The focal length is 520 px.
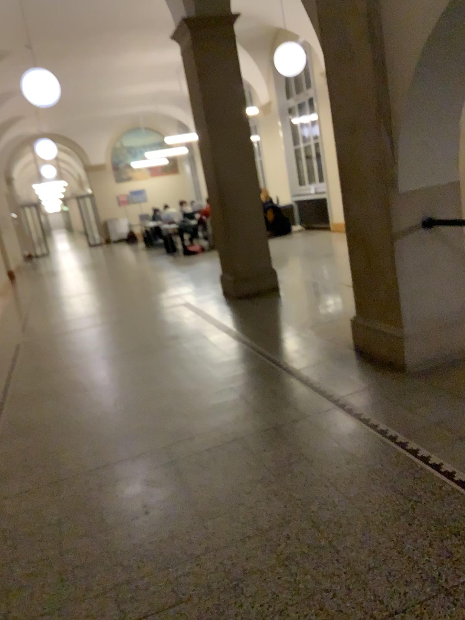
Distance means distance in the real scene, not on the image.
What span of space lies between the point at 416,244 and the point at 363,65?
3.76 feet

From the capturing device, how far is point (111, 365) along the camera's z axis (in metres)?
4.64

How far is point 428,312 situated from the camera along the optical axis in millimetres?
3389

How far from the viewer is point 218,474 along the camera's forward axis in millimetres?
2594

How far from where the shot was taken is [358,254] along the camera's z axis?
3.51 meters

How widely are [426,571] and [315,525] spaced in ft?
1.51

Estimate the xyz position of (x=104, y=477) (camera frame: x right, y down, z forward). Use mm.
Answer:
(-676, 925, 2760)

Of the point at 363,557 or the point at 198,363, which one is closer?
the point at 363,557

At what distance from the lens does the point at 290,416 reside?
10.1 feet

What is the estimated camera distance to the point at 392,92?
3.03m

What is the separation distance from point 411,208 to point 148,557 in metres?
2.50

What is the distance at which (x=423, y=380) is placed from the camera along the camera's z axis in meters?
3.25

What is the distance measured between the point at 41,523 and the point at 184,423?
1043 millimetres

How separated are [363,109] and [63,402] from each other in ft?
9.80

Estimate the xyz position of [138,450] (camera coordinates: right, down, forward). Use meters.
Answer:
(-0.54, 0.85, 3.00)

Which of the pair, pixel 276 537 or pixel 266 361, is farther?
pixel 266 361

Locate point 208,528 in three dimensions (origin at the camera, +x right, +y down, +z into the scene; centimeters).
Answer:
(-10, 95, 219)

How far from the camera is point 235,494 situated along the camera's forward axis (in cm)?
240

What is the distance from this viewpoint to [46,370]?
4809 millimetres

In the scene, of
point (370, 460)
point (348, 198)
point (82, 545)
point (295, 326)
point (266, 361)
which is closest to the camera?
point (82, 545)

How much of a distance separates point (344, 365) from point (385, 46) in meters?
2.05

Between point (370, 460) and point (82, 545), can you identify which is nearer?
point (82, 545)

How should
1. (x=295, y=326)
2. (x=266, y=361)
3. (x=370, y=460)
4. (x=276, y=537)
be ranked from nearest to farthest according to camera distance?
1. (x=276, y=537)
2. (x=370, y=460)
3. (x=266, y=361)
4. (x=295, y=326)
